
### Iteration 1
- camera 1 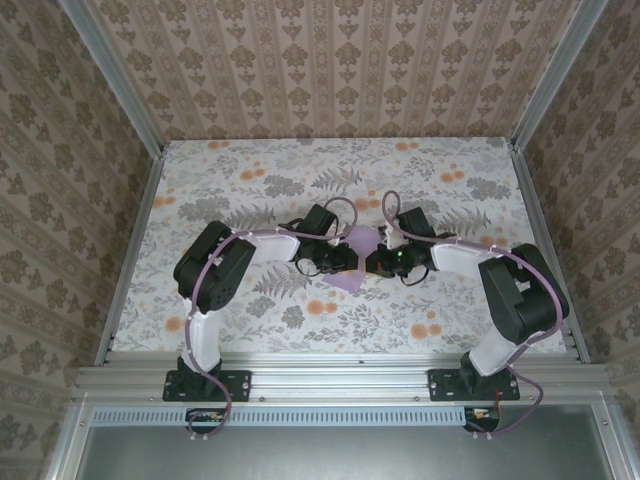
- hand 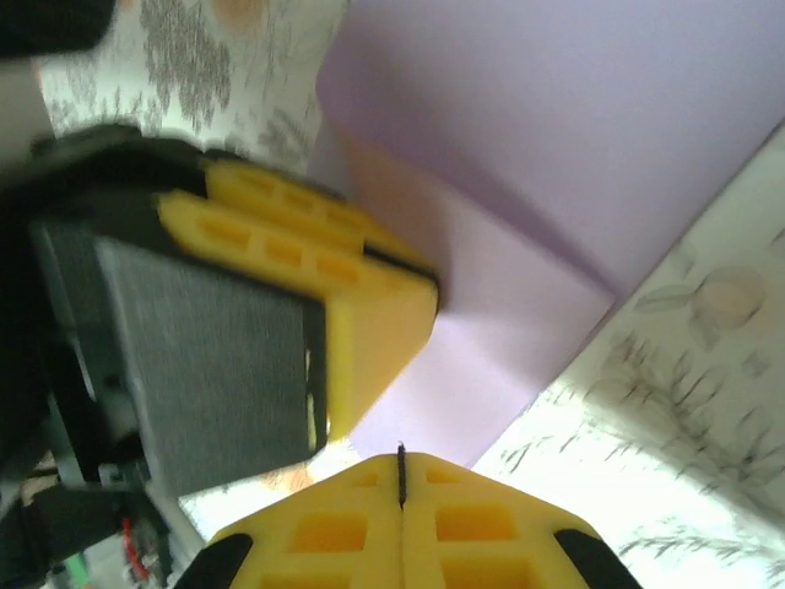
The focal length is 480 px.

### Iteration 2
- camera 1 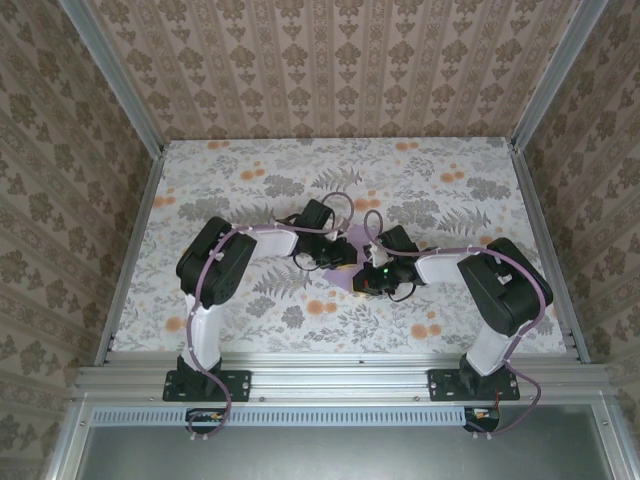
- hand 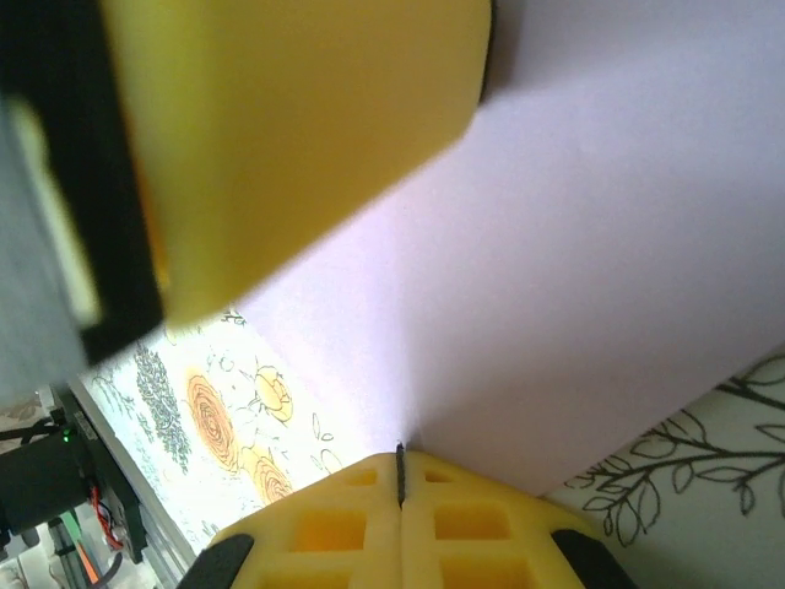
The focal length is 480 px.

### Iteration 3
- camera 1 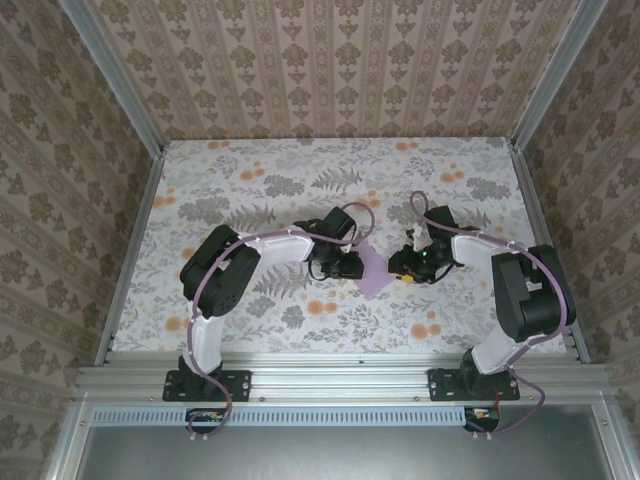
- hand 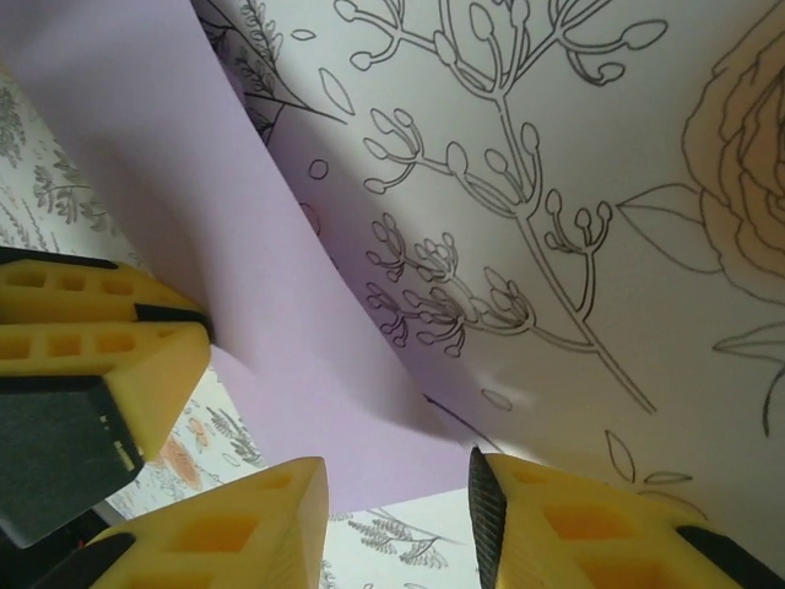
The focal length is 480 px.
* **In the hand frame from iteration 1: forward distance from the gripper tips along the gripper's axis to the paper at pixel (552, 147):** 30 millimeters.
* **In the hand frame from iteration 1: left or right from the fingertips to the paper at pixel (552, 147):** Right.
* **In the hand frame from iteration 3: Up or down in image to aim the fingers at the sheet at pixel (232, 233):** Up.
